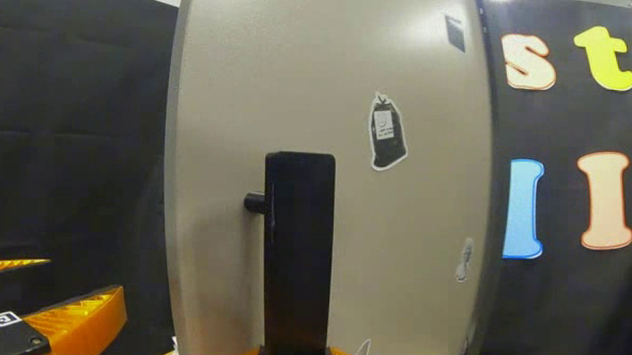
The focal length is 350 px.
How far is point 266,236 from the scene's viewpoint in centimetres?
11.6

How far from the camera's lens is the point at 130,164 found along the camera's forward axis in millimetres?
1011

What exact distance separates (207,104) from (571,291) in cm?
90.5

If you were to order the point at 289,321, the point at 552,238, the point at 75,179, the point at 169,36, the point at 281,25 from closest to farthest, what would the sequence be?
the point at 289,321 → the point at 281,25 → the point at 552,238 → the point at 75,179 → the point at 169,36

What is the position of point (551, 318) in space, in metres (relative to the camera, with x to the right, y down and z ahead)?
(0.588, 0.375, 0.621)

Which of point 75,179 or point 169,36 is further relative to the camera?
point 169,36

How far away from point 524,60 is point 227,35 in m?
1.026

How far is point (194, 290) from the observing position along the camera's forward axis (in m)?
0.118

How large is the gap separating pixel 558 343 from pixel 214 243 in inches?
36.00

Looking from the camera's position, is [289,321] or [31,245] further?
[31,245]

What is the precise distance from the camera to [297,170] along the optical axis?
0.390 ft

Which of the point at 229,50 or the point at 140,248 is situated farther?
the point at 140,248

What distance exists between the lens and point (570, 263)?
64.0 centimetres

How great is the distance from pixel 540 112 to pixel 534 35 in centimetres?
32.8

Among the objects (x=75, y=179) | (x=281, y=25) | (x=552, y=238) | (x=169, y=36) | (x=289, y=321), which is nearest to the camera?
(x=289, y=321)

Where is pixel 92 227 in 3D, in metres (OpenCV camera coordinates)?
(-0.716, 0.172, 0.913)

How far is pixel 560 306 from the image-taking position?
2.035 feet

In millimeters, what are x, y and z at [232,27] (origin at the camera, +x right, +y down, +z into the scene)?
(-34, -73, 129)

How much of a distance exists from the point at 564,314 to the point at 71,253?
1439 mm

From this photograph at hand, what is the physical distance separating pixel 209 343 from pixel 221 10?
16.0 centimetres

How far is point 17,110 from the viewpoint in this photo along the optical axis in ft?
2.352

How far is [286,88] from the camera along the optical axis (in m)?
0.148

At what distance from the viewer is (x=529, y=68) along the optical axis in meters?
0.818
